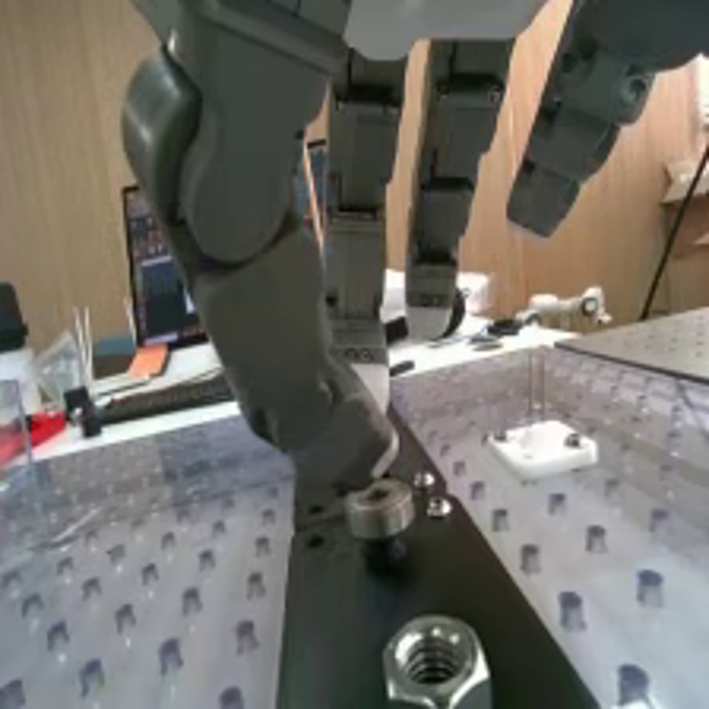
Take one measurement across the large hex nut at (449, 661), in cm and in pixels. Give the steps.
Actual size ≈ 1.9 cm
Edge pixels: (384, 661), (485, 661)
Size in the image = 485 - 384 = 101 px
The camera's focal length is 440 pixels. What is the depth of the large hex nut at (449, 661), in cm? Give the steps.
Depth = focal length * actual size / size in the image = 440 * 1.9 / 101 = 8.3 cm
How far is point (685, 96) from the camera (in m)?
2.781
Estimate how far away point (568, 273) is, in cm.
276.4
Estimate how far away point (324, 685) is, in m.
0.106
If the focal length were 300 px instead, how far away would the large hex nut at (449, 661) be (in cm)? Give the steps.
Depth = focal length * actual size / size in the image = 300 * 1.9 / 101 = 5.6 cm
